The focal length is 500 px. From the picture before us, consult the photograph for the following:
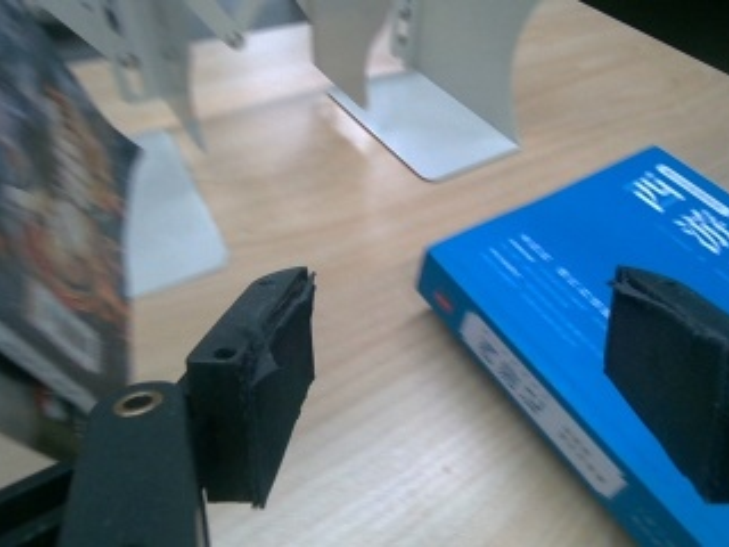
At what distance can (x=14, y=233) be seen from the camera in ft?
0.60

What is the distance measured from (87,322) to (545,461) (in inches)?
7.81

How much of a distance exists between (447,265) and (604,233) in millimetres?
84

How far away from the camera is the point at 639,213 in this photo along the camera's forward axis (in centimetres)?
24.1

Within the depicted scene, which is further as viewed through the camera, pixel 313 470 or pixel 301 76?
pixel 301 76

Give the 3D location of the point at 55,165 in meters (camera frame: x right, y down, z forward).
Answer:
(-0.135, -0.048, 0.230)

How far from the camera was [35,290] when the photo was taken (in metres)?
0.18

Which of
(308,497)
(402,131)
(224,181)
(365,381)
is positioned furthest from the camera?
(402,131)

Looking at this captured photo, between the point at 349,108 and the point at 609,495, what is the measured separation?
1.001ft

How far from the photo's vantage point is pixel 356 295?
261mm

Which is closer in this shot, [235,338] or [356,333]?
[235,338]

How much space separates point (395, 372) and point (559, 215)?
4.38 inches

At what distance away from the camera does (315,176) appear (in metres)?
0.32

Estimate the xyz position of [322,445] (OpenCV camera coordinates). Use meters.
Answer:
(-0.017, 0.072, 0.208)

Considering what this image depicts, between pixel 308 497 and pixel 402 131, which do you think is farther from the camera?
pixel 402 131

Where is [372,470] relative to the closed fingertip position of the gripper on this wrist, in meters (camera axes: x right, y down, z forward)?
(-0.016, 0.073, 0.089)

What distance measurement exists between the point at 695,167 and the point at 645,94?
0.10 metres

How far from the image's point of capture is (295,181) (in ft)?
1.05

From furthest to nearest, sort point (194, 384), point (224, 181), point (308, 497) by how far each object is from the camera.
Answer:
1. point (224, 181)
2. point (308, 497)
3. point (194, 384)

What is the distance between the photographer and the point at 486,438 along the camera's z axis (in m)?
0.21

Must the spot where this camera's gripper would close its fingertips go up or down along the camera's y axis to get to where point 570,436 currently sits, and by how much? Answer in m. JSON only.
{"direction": "down", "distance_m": 0.053}

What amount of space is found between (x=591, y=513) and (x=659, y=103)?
366 mm

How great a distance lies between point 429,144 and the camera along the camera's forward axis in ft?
1.14

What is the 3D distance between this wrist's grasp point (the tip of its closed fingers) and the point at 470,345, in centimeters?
10.8

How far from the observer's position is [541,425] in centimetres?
19.1

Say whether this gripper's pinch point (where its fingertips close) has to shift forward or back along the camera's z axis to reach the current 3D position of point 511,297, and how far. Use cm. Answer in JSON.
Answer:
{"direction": "forward", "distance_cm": 9.1}

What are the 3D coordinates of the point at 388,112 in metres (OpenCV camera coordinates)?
(0.019, -0.121, 0.372)
